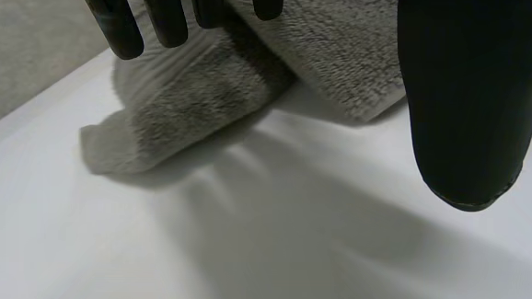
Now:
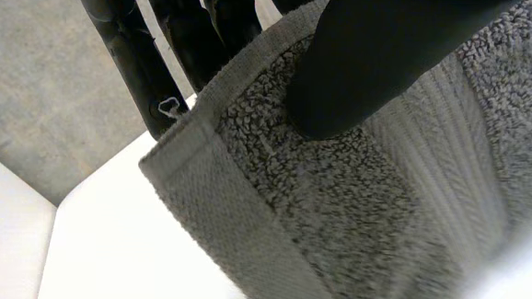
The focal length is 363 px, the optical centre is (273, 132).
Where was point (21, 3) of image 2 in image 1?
out of view
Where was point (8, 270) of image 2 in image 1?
out of view
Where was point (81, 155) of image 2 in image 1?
out of view
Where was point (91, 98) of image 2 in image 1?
out of view
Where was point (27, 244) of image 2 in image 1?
out of view
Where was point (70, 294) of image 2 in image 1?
out of view
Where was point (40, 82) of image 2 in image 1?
out of view
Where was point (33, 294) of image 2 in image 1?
out of view
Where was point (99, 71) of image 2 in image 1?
out of view
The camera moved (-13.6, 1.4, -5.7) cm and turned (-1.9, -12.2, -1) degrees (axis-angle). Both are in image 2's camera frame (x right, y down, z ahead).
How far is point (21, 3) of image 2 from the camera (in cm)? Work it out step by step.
Match in image 1: out of view, so can't triangulate
Depth ≈ 58.9 cm
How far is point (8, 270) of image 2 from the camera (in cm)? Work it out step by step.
Match in image 1: out of view, so can't triangulate
Depth ≈ 45.3 cm
